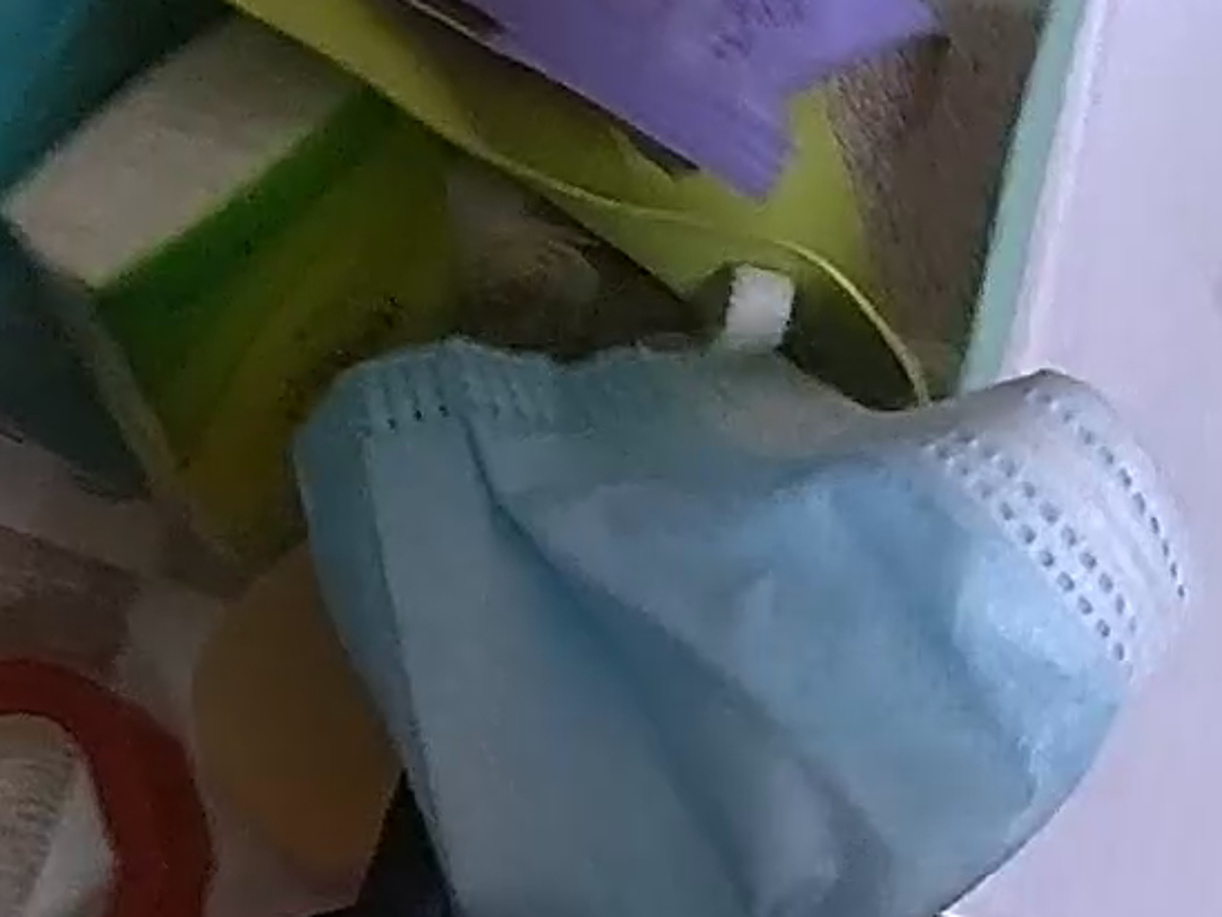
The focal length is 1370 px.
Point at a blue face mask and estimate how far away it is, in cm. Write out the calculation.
Pixel: (723, 663)
Edge pixels: (400, 750), (1170, 521)
Apparent size = √((1170 − 400)² + (750 − 521)²) = 803 px
True size ≈ 6.5 cm
Depth = focal length × true size ÷ apparent size = 1370 × 6.5 ÷ 803 = 11.1 cm
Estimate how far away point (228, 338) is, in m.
0.141
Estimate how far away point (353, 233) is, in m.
0.147
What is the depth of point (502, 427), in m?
0.126
